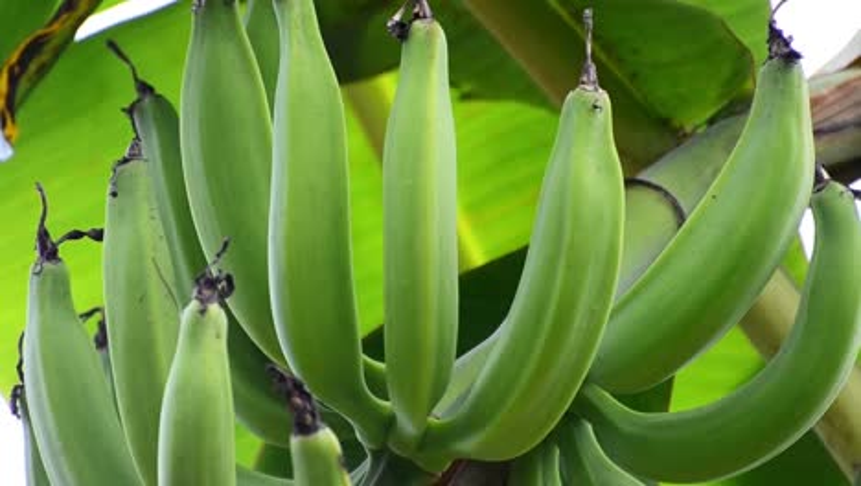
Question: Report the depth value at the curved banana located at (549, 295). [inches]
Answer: 45.3

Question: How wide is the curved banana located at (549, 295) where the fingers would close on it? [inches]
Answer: 1.7

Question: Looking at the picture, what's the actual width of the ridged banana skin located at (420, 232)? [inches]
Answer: 1.3

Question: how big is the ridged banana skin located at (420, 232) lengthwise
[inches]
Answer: 7.9

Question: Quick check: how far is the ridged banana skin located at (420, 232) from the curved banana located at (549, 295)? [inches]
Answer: 2.8

